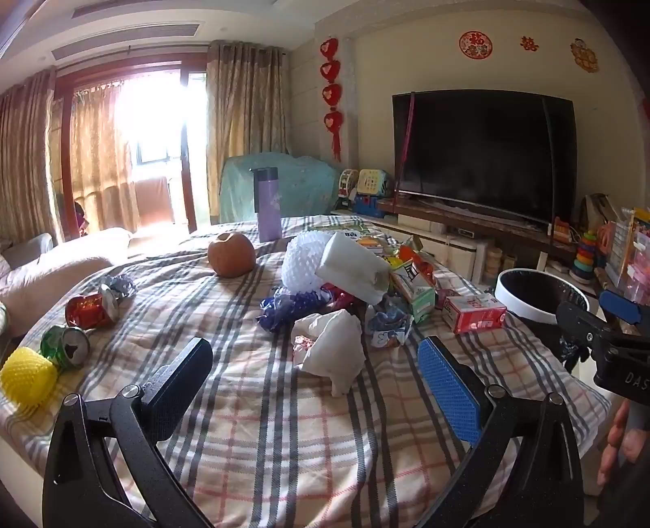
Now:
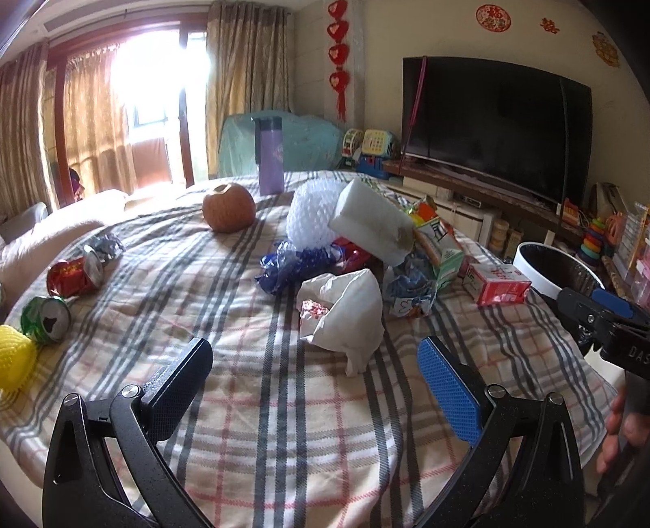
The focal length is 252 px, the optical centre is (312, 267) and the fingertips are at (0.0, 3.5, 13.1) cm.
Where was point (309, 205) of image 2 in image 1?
[300, 256]
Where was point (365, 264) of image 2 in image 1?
[351, 304]
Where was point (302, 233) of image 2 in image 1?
[294, 280]
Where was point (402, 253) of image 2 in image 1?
[379, 293]
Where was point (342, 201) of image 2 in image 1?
[326, 253]
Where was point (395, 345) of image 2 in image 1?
[375, 370]
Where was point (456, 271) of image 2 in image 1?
[431, 305]
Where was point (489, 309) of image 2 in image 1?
[466, 336]
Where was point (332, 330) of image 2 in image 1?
[317, 358]
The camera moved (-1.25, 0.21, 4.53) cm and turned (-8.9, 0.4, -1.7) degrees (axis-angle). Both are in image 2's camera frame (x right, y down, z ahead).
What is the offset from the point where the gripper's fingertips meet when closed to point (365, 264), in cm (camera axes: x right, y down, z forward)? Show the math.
Match in image 1: (351, 304)
Lens distortion: small
With the camera's turn undone = (351, 304) rotated by (8.9, -0.4, 1.7) degrees = (348, 266)
Disparity in x = 348 - 365 = -17 px
Pixels from centre = 348 - 312 = 36 px
Depth = (focal length × move right - pixels from centre × move ahead) / disparity = (252 × (-1.25) - 36 × 4.53) / (-17) = (-315 - 163.08) / (-17) = -478.08 / (-17) = 28.1 cm
Right of the camera = (x - centre x) × depth / focal length = (365 - 312) × 28.1 / 252 = 5.9 cm
Down from the camera = (y - centre y) × depth / focal length = (264 - 267) × 28.1 / 252 = -0.3 cm
Offset = (right, down, depth) - fingertips = (5.9, -0.3, 28.1) - (0.0, 3.5, 13.1) = (5.9, -3.8, 15.0) cm
Between the fingers? no
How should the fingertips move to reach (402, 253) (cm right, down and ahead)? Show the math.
Match in image 1: (379, 293)
Lens distortion: too large to triangulate
Depth ≈ 21.8 cm
Right of the camera ≈ 8.1 cm
Down from the camera ≈ -1.3 cm
Offset = (right, down, depth) - fingertips = (8.1, -1.3, 21.8) - (0.0, 3.5, 13.1) = (8.1, -4.8, 8.7) cm
Between the fingers? no
